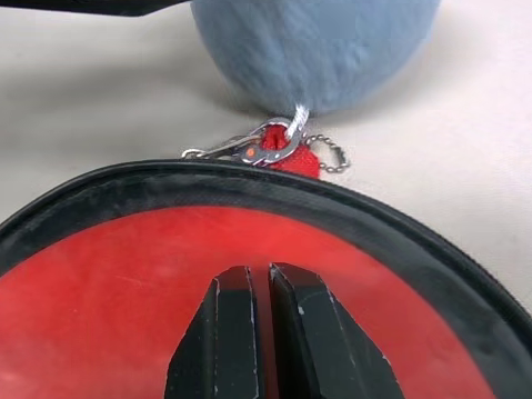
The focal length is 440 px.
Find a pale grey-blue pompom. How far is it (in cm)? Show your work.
Pixel: (313, 37)
Edge pixels: (204, 41), (422, 41)
Size in the image = 422 - 204 = 218 px
Actual size ≈ 6.7 cm
Distance = focal length · actual size / size in the image = 440 · 6.7 / 218 = 13.5 cm
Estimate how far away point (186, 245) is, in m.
0.118
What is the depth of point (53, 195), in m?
0.124
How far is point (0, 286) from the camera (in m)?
0.117
